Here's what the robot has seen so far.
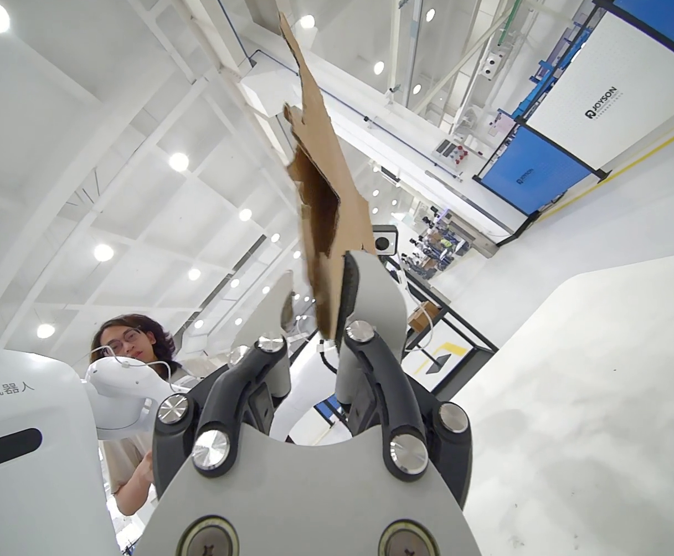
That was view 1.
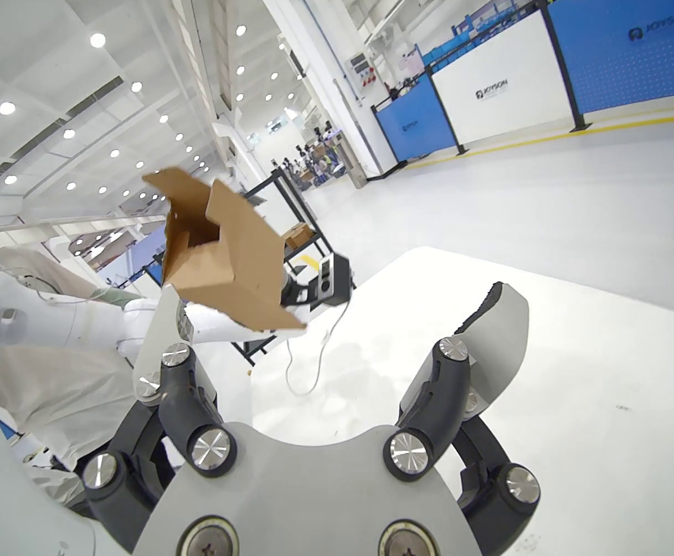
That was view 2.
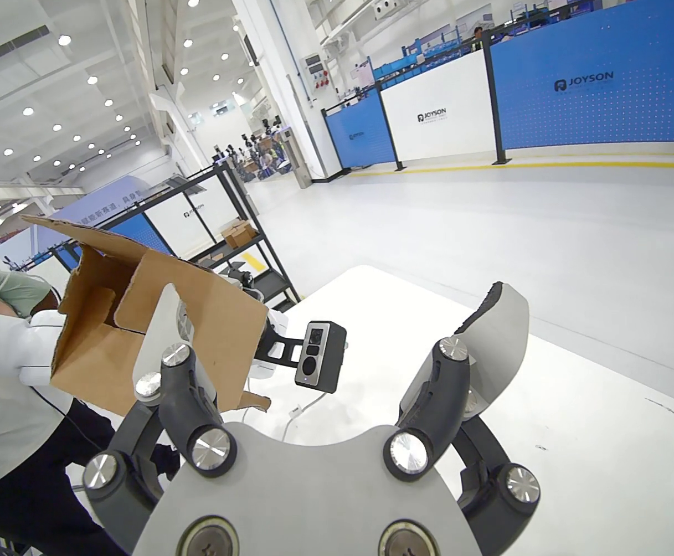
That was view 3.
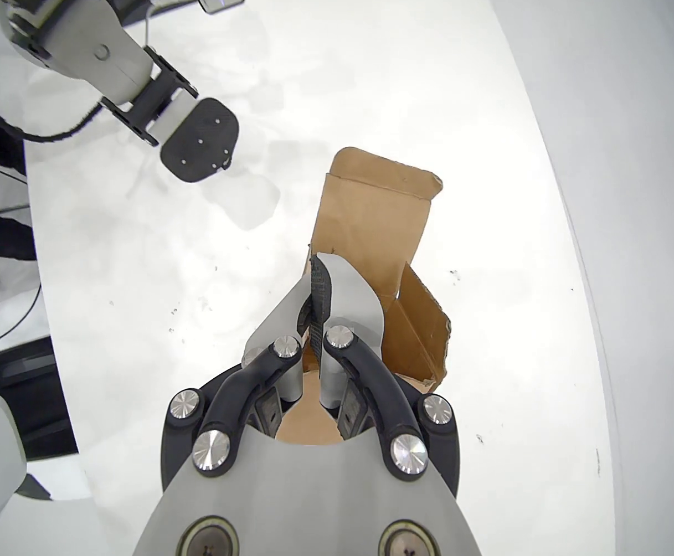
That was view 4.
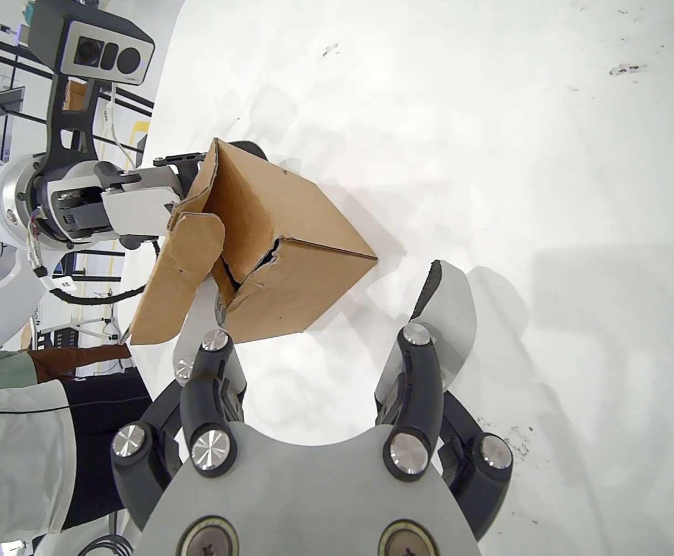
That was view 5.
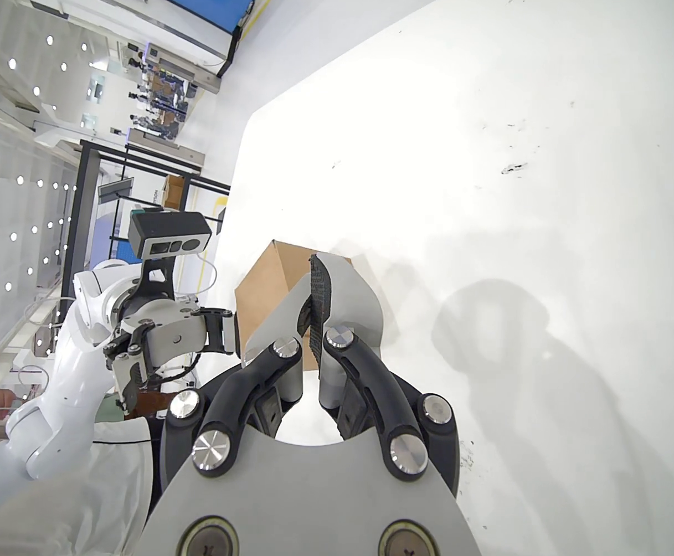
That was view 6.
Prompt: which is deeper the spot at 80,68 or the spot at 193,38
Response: The spot at 80,68

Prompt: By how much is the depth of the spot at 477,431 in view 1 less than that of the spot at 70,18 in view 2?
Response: 5.9 feet

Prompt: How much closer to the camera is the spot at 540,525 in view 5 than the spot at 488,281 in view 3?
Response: 4.7 feet

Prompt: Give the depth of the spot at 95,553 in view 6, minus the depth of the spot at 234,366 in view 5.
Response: 1.5 feet

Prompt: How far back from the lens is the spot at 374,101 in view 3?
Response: 11.0 feet

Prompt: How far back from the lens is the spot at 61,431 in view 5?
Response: 1.7 feet

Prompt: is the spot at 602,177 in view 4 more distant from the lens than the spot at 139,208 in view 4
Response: Yes

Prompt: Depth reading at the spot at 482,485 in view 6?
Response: 0.5 feet

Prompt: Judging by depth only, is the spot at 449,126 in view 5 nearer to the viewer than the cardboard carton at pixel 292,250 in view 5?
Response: No

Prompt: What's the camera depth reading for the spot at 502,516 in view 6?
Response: 0.4 feet

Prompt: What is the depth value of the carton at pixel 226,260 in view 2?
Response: 0.7 feet

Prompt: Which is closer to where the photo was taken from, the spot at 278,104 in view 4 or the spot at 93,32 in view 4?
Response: The spot at 93,32 in view 4

